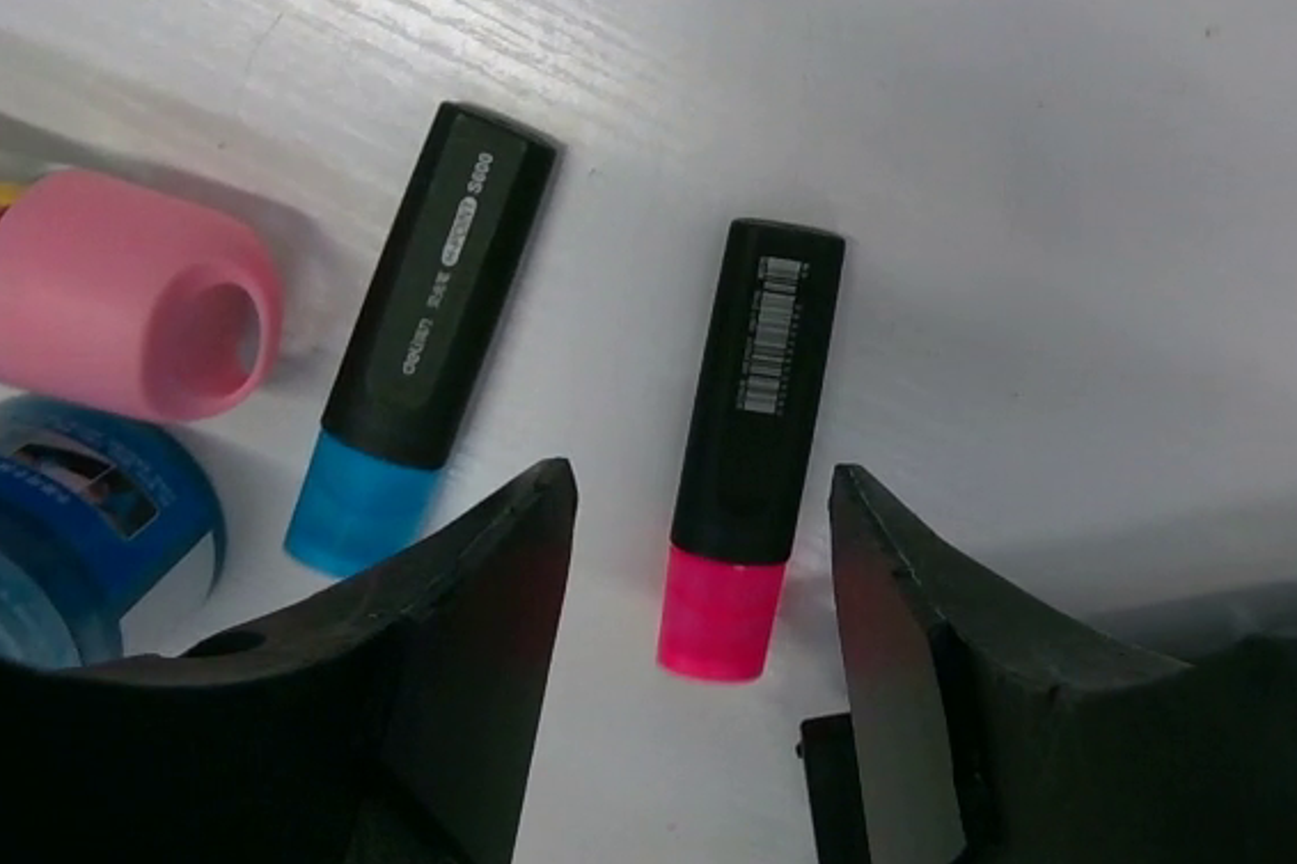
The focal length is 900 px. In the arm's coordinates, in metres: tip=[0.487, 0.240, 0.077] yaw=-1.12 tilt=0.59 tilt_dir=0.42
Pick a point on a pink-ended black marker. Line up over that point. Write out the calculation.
Pink-ended black marker: at (766, 351)
Where the gripper would land: (701, 403)
Offset right in the image ≈ 0.013 m
Offset up in the image ≈ 0.011 m
Image right, in the arm's axes = (cos(yaw), sin(yaw)) = (cos(-1.12), sin(-1.12)) = (0.436, -0.900)
Image up, in the arm's axes = (-sin(yaw), cos(yaw)) = (0.900, 0.436)
Move = offset right · image right + offset up · image up = 0.013 · (0.436, -0.900) + 0.011 · (0.900, 0.436) = (0.016, -0.007) m
New position = tip + move = (0.487, 0.240) + (0.016, -0.007) = (0.503, 0.233) m
Length of the move = √(0.016² + (-0.007)²) = 0.017 m
Already lined up (within 0.02 m)? 0.017 < 0.02, so yes
